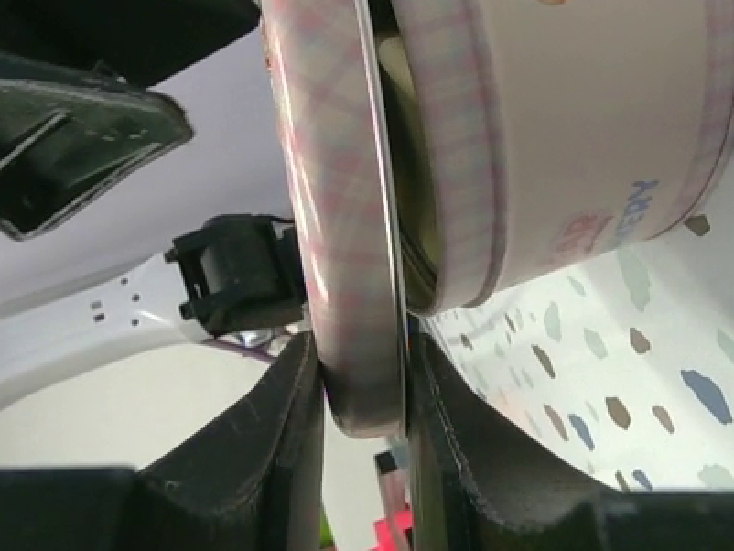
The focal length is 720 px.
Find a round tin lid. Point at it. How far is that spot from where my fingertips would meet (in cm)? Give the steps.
Where the fingertips would meet: pixel (368, 345), depth ~ 14.9 cm
Round tin lid: pixel (321, 44), depth ~ 10.3 cm
Ahead = object depth - fingertip depth = 10.3 - 14.9 = -4.6 cm
Right of the fingertips ~ -0.6 cm
Down from the fingertips ~ -4.8 cm
Distance = sqrt(ahead**2 + right**2 + down**2) = sqrt((-4.6)**2 + (-0.6)**2 + (-4.8)**2) = 6.7 cm
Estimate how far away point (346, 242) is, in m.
0.108
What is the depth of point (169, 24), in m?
0.223
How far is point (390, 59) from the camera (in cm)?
12.3
